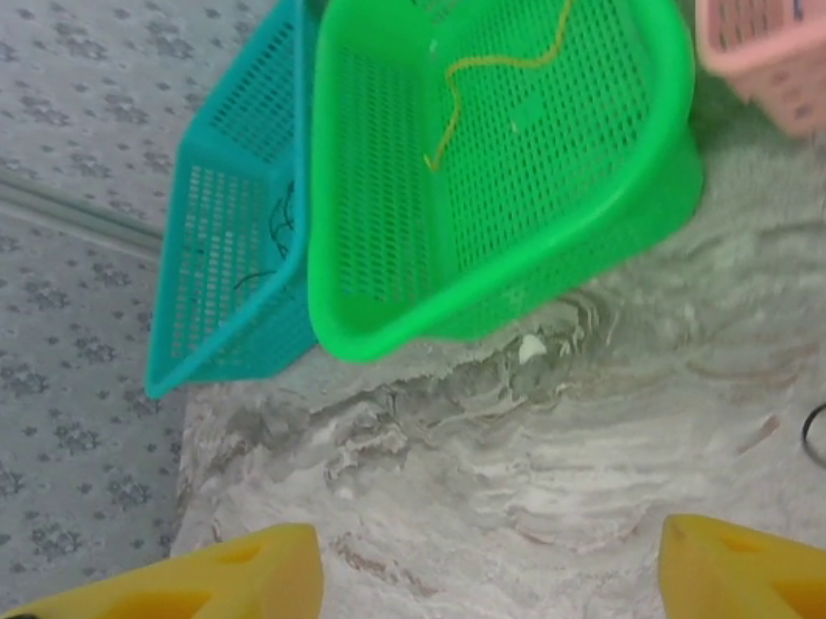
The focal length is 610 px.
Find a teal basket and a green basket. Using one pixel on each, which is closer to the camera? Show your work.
Teal basket: at (260, 174), depth ≈ 73.4 cm
Green basket: at (568, 171), depth ≈ 39.4 cm
Compare the depths: 39.4 < 73.4
Closer to the camera: green basket
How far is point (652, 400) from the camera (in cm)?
31.3
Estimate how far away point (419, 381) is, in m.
0.447
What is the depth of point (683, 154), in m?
0.284
